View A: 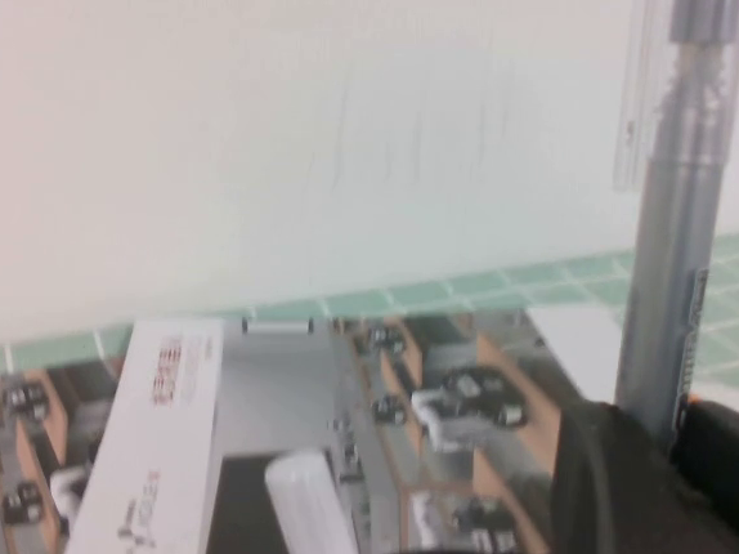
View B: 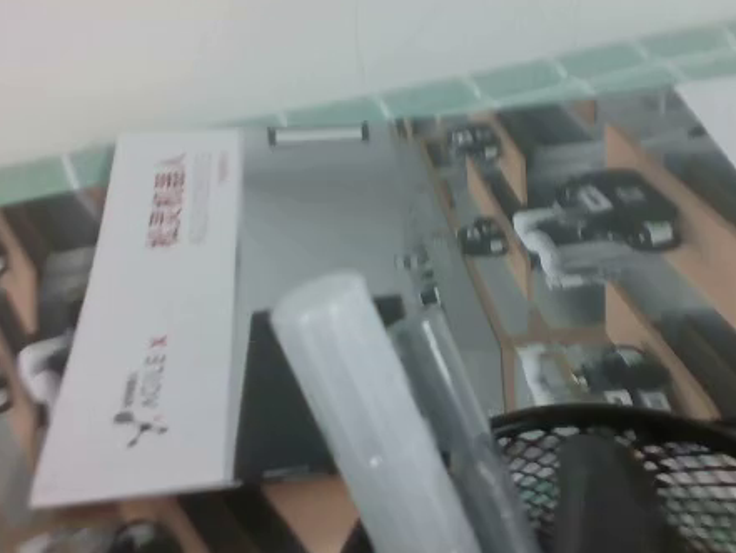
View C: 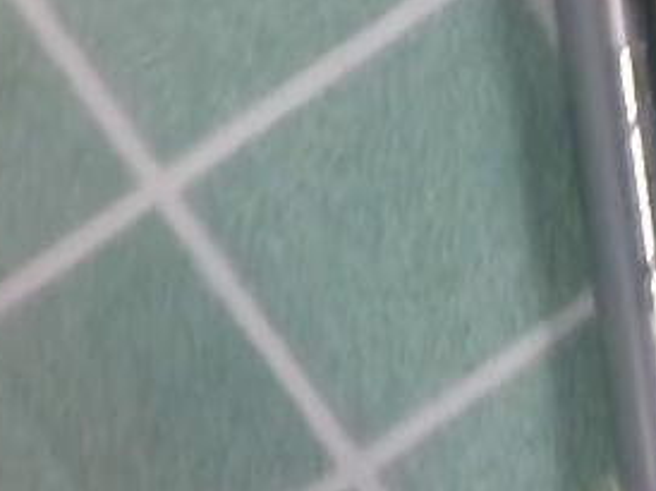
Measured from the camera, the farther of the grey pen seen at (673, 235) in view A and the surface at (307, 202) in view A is the surface at (307, 202) in view A.
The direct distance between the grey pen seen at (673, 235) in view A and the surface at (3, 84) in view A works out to 37 cm.
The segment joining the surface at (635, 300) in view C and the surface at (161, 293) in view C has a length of 5 cm.
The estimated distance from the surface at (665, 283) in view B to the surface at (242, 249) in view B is 15 cm.
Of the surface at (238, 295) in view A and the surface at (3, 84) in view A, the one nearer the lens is the surface at (3, 84) in view A.
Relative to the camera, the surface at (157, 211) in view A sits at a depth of 44 cm.
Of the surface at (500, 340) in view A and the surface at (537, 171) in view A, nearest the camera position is the surface at (500, 340) in view A.
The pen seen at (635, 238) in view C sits 16 cm from the camera.
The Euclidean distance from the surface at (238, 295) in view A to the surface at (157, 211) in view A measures 8 cm.
